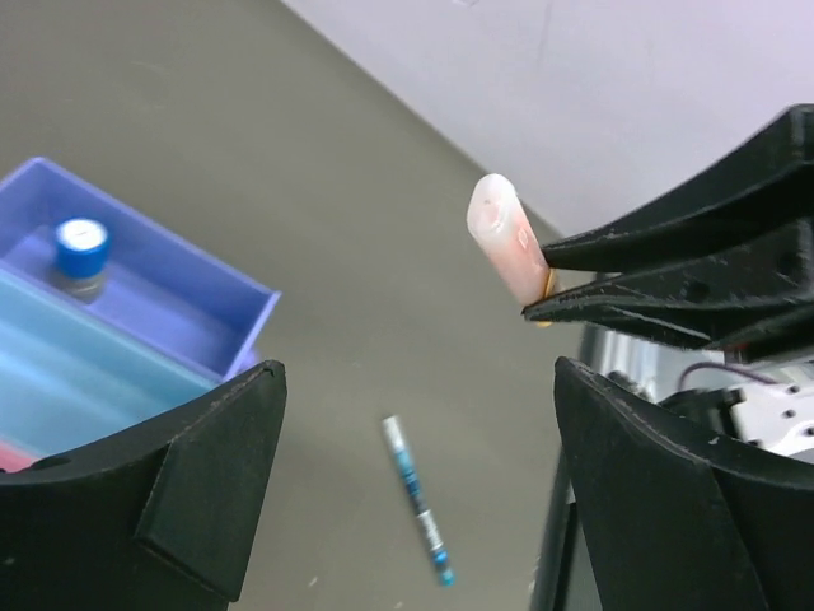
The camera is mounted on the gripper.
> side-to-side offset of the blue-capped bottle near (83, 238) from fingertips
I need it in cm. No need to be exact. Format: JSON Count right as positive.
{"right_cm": -20}
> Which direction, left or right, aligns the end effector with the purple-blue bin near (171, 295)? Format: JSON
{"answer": "left"}
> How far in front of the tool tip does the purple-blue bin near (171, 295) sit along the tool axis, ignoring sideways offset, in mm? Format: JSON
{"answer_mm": 164}
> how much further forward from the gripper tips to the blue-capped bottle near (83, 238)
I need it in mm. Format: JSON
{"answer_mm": 138}
